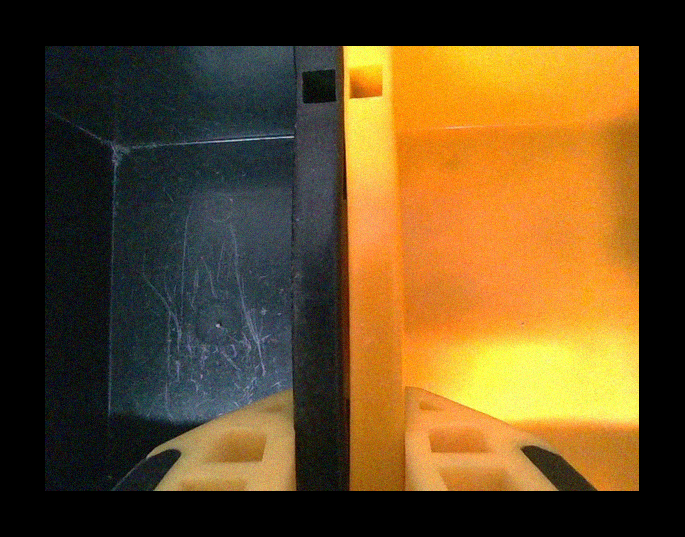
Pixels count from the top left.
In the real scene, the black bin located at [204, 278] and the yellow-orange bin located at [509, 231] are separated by 0.124 m, point to point.
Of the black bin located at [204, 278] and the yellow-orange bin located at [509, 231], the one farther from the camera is the black bin.
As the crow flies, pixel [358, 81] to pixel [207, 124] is 0.105 m.
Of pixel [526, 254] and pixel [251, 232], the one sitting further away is pixel [251, 232].
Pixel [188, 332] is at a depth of 0.155 m.
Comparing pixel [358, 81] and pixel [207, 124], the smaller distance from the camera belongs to pixel [358, 81].
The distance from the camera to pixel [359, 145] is 0.066 m.
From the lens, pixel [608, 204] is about 0.125 m away.
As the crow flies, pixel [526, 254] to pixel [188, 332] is 0.138 m.
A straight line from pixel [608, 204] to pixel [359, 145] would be 0.107 m long.
